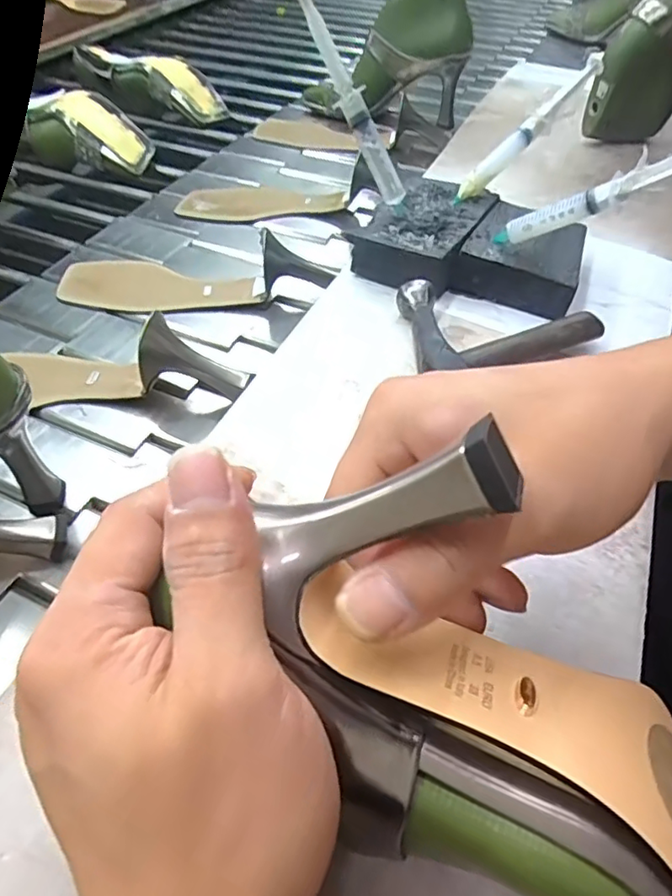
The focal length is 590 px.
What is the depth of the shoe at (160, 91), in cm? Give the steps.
Edges: (74, 68), (222, 99)
Physical span across the view: about 21.5 cm
Span in pixels = sqrt((222 - 74)^2 + (99 - 68)^2) = 151 px
Distance from the camera = focal length * physical span / span in pixels = 590 * 21.5 / 151 = 84.0 cm
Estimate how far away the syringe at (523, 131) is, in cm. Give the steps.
Edges: (455, 202), (603, 57)
Physical span across the view: about 17.2 cm
Span in pixels = sqrt((603 - 455)^2 + (202 - 57)^2) = 207 px
Distance from the camera = focal length * physical span / span in pixels = 590 * 17.2 / 207 = 49.0 cm
